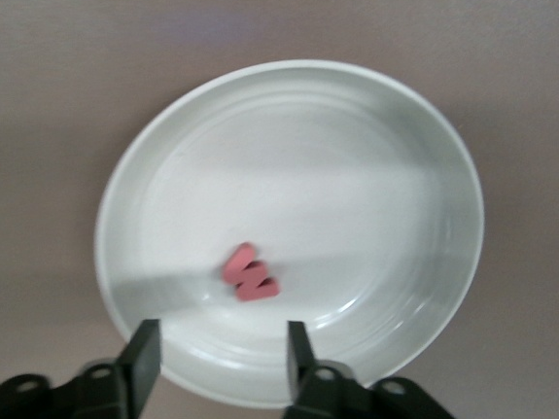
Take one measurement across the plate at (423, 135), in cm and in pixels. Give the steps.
Physical size ~ 19.6 cm
Edges: (98, 282), (477, 180)
Apparent size = sqrt((477 - 98)**2 + (282 - 180)**2) = 392 px
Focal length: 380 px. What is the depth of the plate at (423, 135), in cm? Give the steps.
Depth = focal length * physical size / apparent size = 380 * 19.6 / 392 = 19.0 cm
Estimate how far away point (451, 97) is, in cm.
19.6
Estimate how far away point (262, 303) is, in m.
0.226
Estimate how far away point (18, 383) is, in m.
0.106
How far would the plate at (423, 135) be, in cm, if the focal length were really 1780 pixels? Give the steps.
Depth = focal length * physical size / apparent size = 1780 * 19.6 / 392 = 89.0 cm
